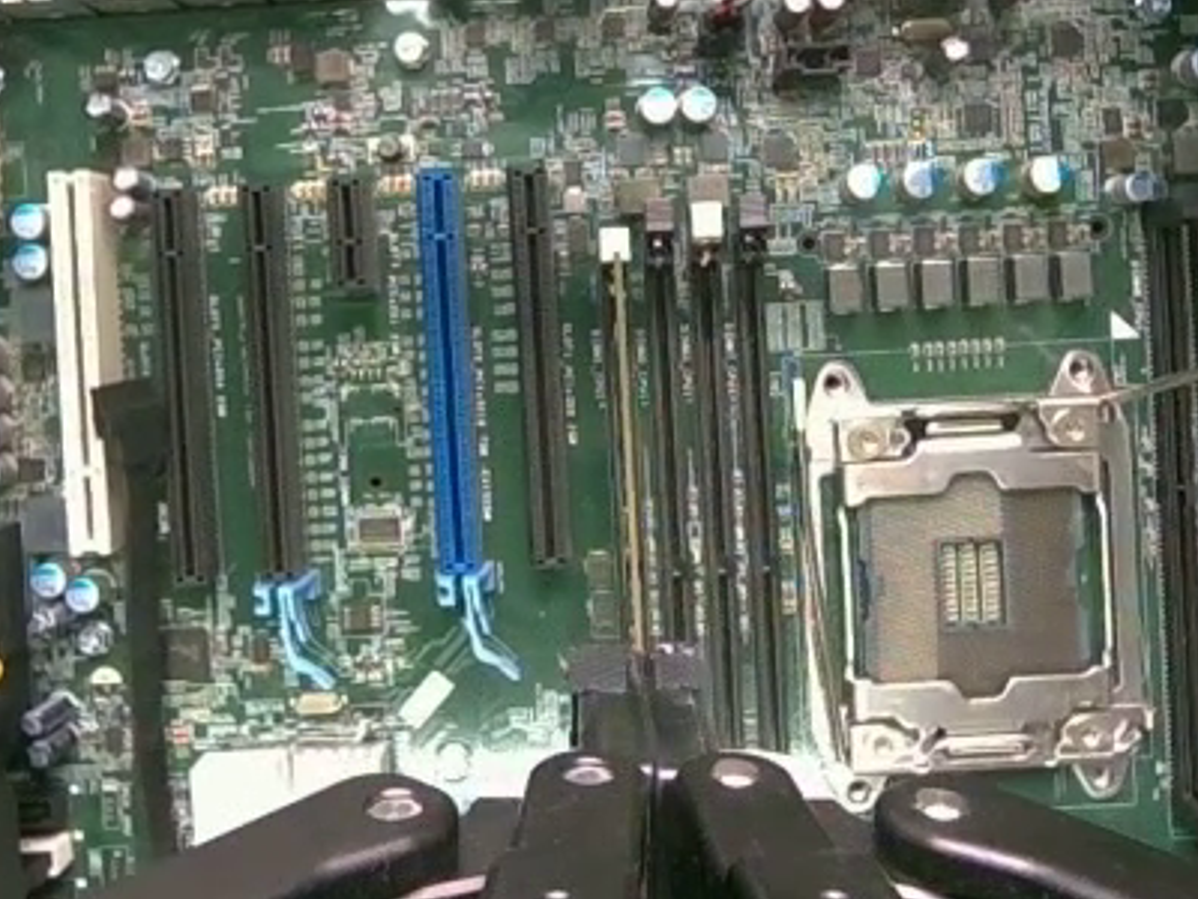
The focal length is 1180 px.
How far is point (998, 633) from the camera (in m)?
0.271
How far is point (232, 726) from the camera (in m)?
0.278
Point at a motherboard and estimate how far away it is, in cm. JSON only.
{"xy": [609, 322], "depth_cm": 27.4}
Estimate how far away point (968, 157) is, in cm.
27.3
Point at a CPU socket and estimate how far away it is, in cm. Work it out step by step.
Location: (974, 522)
Edges: (822, 585), (1136, 570)
Size in pixels = √((1136 − 822)² + (585 − 570)²) = 314 px
Physical size ≈ 7.3 cm
Distance = focal length × physical size / size in pixels = 1180 × 7.3 / 314 = 27.4 cm
